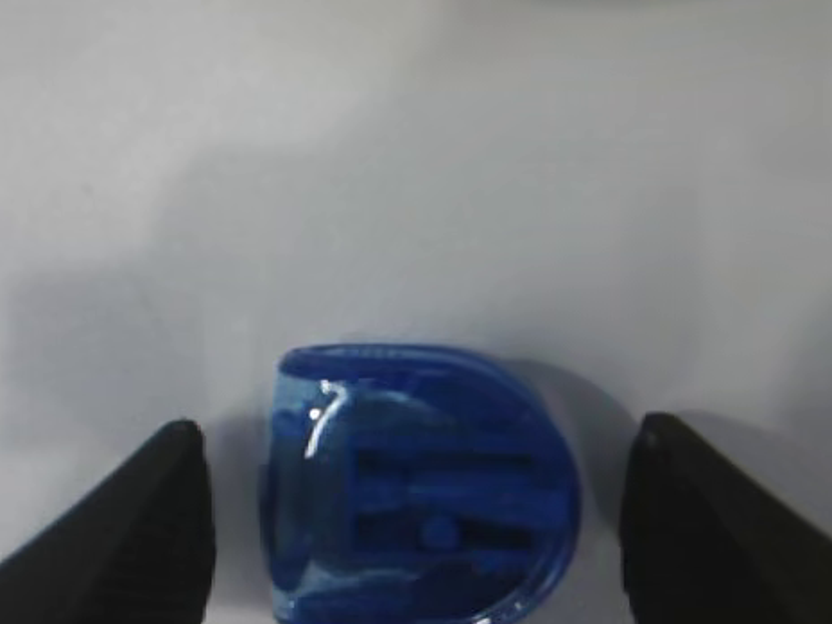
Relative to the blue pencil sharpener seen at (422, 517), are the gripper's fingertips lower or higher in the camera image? Higher.
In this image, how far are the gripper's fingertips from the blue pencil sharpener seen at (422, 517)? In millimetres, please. Roughly 12 mm.
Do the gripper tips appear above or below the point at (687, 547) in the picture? Above.
